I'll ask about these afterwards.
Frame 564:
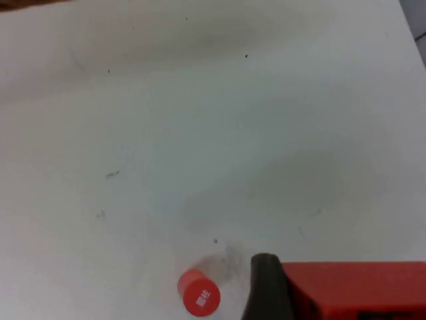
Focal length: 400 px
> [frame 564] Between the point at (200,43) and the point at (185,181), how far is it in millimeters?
A string stretched from the point at (185,181) to the point at (200,43) would measure 138 mm.
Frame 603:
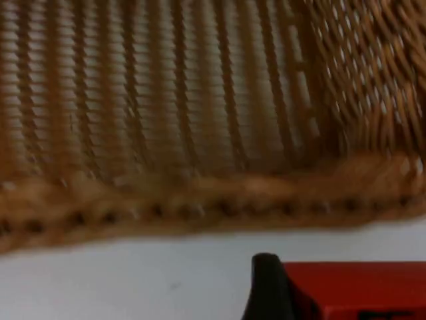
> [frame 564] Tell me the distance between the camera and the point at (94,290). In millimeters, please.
The z-distance from the camera to the point at (94,290) is 349 mm.
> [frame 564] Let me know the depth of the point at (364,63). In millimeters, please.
Relative to the camera, the point at (364,63) sits at a depth of 440 mm.
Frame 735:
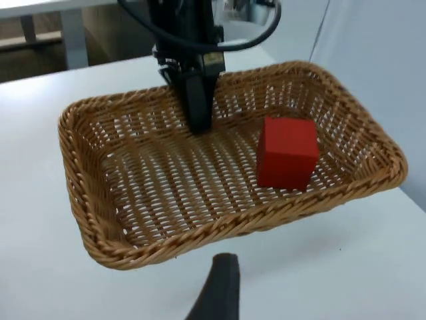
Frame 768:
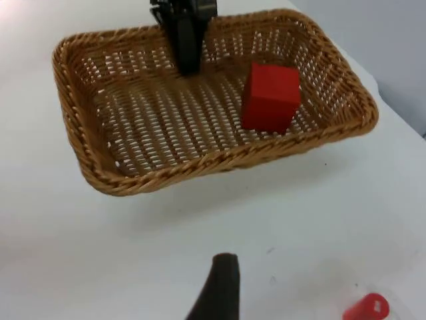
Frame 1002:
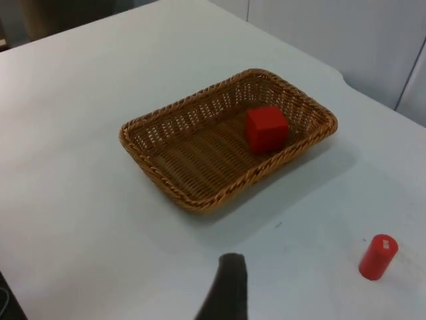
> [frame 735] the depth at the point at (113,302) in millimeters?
The point at (113,302) sits 525 mm from the camera.
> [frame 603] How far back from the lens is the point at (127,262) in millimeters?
Measured from the camera, the point at (127,262) is 384 mm away.
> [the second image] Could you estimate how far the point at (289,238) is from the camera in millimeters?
From the lens, the point at (289,238) is about 430 mm away.
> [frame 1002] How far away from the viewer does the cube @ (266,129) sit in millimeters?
Measured from the camera, the cube @ (266,129) is 602 mm away.
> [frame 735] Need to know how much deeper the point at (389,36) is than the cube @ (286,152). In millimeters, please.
The extra depth of the point at (389,36) over the cube @ (286,152) is 328 mm.
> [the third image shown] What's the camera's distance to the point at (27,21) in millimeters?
The z-distance from the camera to the point at (27,21) is 2157 mm.
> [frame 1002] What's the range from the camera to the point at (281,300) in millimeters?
The point at (281,300) appears at a camera distance of 481 mm.
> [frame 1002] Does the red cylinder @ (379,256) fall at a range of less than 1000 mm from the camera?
Yes.
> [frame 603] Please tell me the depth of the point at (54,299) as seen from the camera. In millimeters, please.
Seen from the camera, the point at (54,299) lies at a depth of 362 mm.
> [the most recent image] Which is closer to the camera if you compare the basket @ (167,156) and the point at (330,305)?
Between the basket @ (167,156) and the point at (330,305), the one that comes first in depth is the point at (330,305).
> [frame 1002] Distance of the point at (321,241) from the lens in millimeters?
The distance from the camera to the point at (321,241) is 545 mm.
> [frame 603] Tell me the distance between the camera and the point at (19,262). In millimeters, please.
The point at (19,262) lies at roughly 363 mm from the camera.
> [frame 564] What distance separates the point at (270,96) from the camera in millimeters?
The point at (270,96) lies at roughly 411 mm from the camera.
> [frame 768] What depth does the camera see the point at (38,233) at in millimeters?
As far as I can tell, the point at (38,233) is 491 mm from the camera.
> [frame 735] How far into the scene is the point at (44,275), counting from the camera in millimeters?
The depth of the point at (44,275) is 538 mm.
